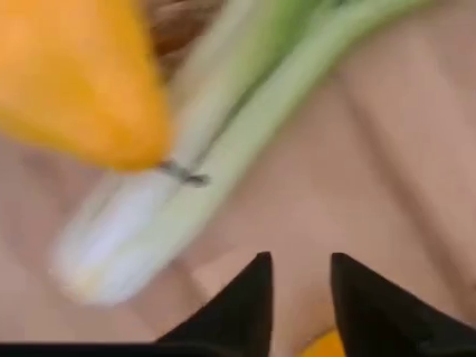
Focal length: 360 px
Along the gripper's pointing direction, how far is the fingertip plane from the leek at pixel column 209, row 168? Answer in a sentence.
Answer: The approach depth from the fingertips to the leek at pixel column 209, row 168 is about 11.0cm.
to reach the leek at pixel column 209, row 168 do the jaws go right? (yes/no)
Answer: No.
